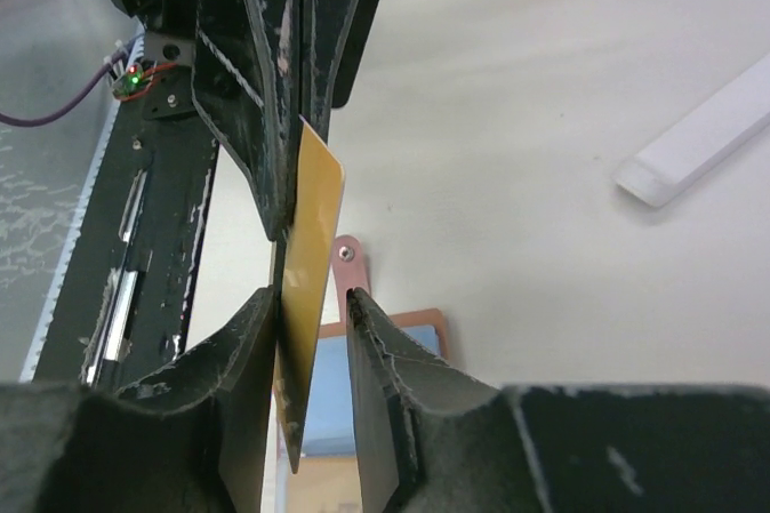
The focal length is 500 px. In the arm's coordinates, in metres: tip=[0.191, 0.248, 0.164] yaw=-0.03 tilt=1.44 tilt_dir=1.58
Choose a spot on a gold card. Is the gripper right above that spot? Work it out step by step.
Gold card: pixel (307, 251)
Where the gripper would land: (309, 296)
Offset right in the picture ≈ 0.008 m
Offset up in the picture ≈ -0.004 m
Picture right, in the arm's axes = (cos(yaw), sin(yaw)) = (cos(-0.03), sin(-0.03)) = (1.000, -0.030)
Picture up, in the arm's axes = (-sin(yaw), cos(yaw)) = (0.030, 1.000)
Move = offset right × picture right + offset up × picture up = 0.008 × (1.000, -0.030) + (-0.004) × (0.030, 1.000) = (0.008, -0.004) m
Goal = tip + move = (0.191, 0.248) + (0.008, -0.004) = (0.199, 0.244) m
Distance to move = √(0.008² + (-0.004)²) = 0.009 m
Lined up (within 0.02 m)? 0.009 < 0.02, so yes
